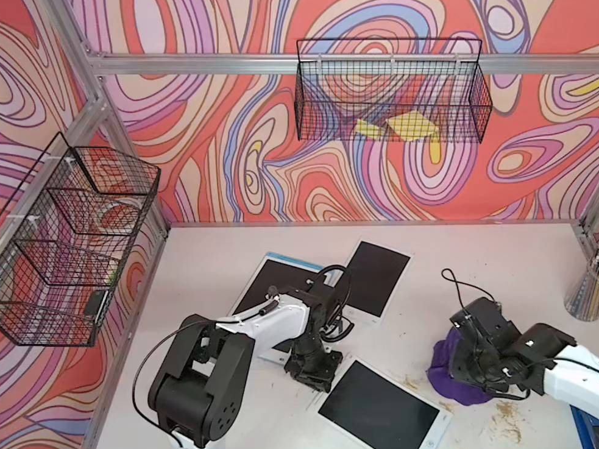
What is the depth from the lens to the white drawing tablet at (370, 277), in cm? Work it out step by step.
Opposite edges: (346, 265), (395, 289)
Actual size ≈ 13.9 cm
Apparent size = √((395 − 346)² + (289 − 265)²) = 55 px
Focal length ≈ 450 px
Depth = focal length × actual size ÷ apparent size = 450 × 13.9 ÷ 55 = 113.7 cm
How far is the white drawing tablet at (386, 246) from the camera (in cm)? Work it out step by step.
Opposite edges: (360, 238), (412, 255)
Actual size ≈ 14.4 cm
Apparent size = √((412 − 360)² + (255 − 238)²) = 55 px
Depth = focal length × actual size ÷ apparent size = 450 × 14.4 ÷ 55 = 117.8 cm
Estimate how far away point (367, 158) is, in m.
1.123
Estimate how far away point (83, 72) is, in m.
0.897
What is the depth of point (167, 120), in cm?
102.2
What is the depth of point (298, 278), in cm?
111.4
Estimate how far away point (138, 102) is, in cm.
98.4
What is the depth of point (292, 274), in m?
1.127
